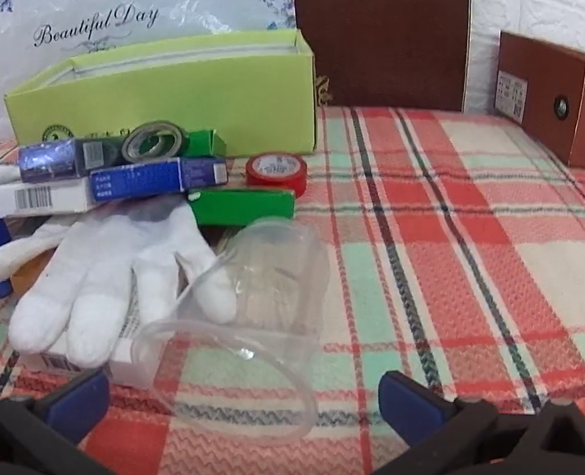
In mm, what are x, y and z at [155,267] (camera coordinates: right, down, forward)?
(-66, 14, 195)

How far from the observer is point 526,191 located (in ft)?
1.051

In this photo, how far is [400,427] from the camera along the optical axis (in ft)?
0.365

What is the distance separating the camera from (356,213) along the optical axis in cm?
29.4

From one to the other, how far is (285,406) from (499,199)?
0.806 feet

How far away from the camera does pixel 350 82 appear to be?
1.585 feet

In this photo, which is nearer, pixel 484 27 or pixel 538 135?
pixel 538 135

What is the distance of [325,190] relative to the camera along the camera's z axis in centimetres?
32.3

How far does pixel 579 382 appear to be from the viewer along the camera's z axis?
169mm

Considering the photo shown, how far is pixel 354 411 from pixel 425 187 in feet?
0.694

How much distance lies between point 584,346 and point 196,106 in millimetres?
327

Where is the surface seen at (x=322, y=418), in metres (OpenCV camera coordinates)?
(0.014, 0.074, 0.162)

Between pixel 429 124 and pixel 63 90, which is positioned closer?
pixel 63 90

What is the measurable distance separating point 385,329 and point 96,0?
1.573 feet

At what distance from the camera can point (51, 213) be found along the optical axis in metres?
0.220

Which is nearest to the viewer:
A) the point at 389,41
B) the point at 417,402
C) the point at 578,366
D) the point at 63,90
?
the point at 417,402

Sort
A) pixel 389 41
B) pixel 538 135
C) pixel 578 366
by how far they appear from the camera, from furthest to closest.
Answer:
pixel 389 41, pixel 538 135, pixel 578 366

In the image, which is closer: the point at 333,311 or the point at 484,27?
the point at 333,311

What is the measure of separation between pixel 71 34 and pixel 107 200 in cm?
35.4

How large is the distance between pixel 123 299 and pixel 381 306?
5.13 inches

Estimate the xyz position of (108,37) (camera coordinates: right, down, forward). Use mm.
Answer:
(-215, -250, 439)

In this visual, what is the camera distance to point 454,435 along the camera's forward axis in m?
0.073

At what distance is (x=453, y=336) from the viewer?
0.200 metres
